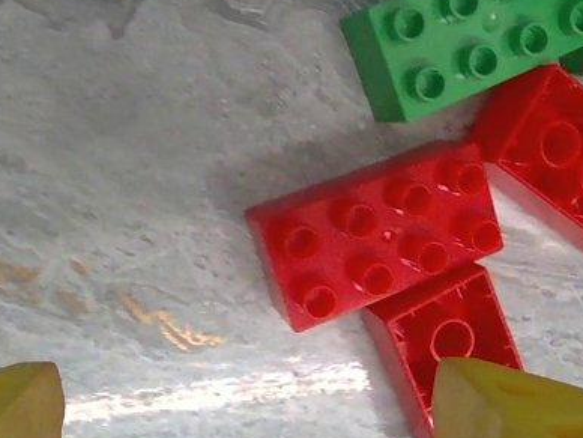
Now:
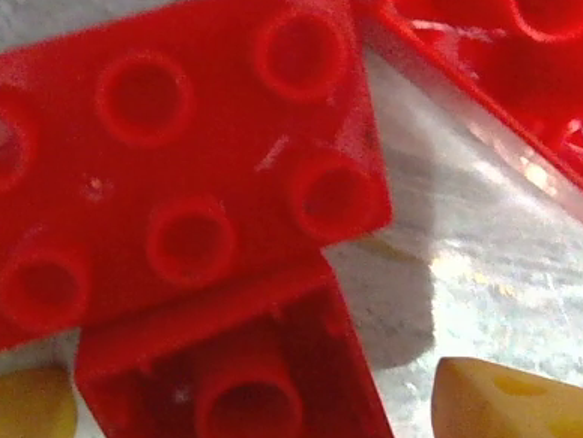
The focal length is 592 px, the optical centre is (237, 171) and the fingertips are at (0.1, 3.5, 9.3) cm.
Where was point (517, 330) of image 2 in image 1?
[559, 315]
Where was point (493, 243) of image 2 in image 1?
[540, 266]
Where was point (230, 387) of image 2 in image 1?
[445, 324]
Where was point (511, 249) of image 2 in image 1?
[550, 269]
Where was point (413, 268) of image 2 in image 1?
[503, 282]
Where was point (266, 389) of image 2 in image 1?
[459, 326]
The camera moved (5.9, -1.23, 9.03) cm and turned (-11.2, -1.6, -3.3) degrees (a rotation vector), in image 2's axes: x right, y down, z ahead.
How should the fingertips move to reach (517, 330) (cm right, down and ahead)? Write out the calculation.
Match in image 1: (559, 315)
Lens distortion: small
Without the rotation = (559, 315) rotated by (11.2, 1.6, 3.3) degrees = (565, 216)
Shift in y = 216 - 330 = -114 px
Pixels from centre = 216 - 171 = 45 px
Depth = (focal length · move down - pixels from centre · move ahead) / shift = (592 · (-1.23) - 45 · 9.03) / (-114) = (-728.16 - 406.35) / (-114) = -1134.51 / (-114) = 10.0 cm
Right of the camera = (x - centre x) · depth / focal length = (517 - 237) · 10.0 / 592 = 4.7 cm
Down from the camera = (y - centre y) · depth / focal length = (330 - 171) · 10.0 / 592 = 2.7 cm
Offset = (right, down, depth) - fingertips = (4.7, 2.7, 10.0) - (0.1, 3.5, 9.3) = (4.6, -0.8, 0.7) cm
Between the fingers? maybe
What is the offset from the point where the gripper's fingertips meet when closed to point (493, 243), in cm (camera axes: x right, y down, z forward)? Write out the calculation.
Match in image 1: (540, 266)
Lens distortion: small
Without the rotation = (540, 266) rotated by (11.2, 1.6, 3.3) degrees = (554, 168)
Shift in y = 168 - 243 = -75 px
Pixels from centre = 168 - 171 = -3 px
Depth = (focal length · move down - pixels from centre · move ahead) / shift = (592 · (-1.23) - (-3) · 9.03) / (-75) = (-728.16 - (-27.09)) / (-75) = -701.07 / (-75) = 9.3 cm
Right of the camera = (x - centre x) · depth / focal length = (493 - 237) · 9.3 / 592 = 4.0 cm
Down from the camera = (y - centre y) · depth / focal length = (243 - 171) · 9.3 / 592 = 1.1 cm
Offset = (right, down, depth) - fingertips = (4.0, 1.1, 9.3) - (0.1, 3.5, 9.3) = (3.9, -2.4, 0.0) cm
Between the fingers? no
